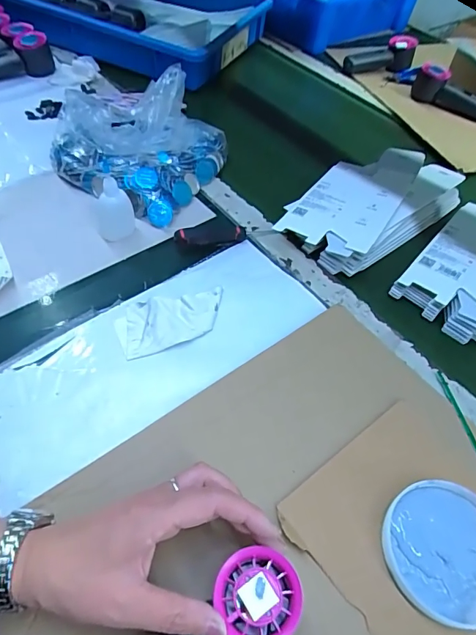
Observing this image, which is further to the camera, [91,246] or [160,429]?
[91,246]

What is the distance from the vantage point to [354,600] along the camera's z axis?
325 mm

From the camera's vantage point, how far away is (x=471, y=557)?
34.1cm

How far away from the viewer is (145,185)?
0.574m

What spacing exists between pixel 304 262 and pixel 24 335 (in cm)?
33.7

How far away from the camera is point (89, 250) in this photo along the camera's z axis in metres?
0.546

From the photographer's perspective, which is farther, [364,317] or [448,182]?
[448,182]

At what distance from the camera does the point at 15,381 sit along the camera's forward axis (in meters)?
0.428

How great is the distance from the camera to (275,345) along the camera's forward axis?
457 millimetres

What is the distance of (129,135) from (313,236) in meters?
0.281

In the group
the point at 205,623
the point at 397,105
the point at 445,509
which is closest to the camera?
the point at 205,623

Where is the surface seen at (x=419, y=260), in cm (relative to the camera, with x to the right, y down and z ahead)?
(22.9, -7.1, 54.5)

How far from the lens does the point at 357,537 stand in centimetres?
34.9

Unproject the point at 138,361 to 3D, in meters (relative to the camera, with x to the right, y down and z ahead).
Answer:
(-0.102, 0.045, 0.447)

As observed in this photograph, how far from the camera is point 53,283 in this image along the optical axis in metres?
0.509

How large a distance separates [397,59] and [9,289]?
34.95 inches

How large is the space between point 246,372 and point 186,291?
12.6 cm

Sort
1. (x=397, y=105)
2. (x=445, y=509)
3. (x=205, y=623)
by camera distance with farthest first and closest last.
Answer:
1. (x=397, y=105)
2. (x=445, y=509)
3. (x=205, y=623)

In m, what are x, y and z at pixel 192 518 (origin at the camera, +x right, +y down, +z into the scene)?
(-0.029, 0.130, 0.280)

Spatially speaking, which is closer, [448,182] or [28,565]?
[28,565]

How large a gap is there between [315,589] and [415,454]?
14.9 centimetres

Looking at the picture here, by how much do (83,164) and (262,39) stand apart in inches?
24.53

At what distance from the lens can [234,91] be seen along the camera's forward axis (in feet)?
3.136
